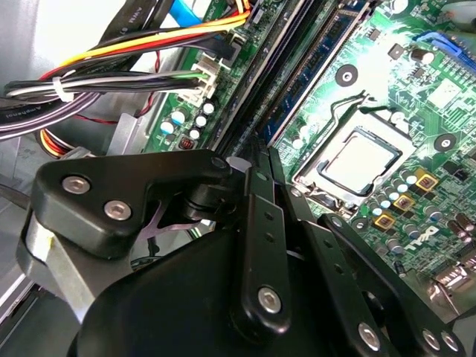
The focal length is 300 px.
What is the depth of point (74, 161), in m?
0.082
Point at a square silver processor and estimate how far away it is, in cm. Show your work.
Pixel: (366, 149)
Edges: (329, 193), (388, 122)
Apparent span = √((388 - 329)² + (193 - 122)²) = 92 px
Physical span ≈ 5.5 cm
Depth = focal length · physical span / apparent span = 300 · 5.5 / 92 = 17.9 cm
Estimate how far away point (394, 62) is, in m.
0.153
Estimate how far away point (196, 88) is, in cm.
14.1
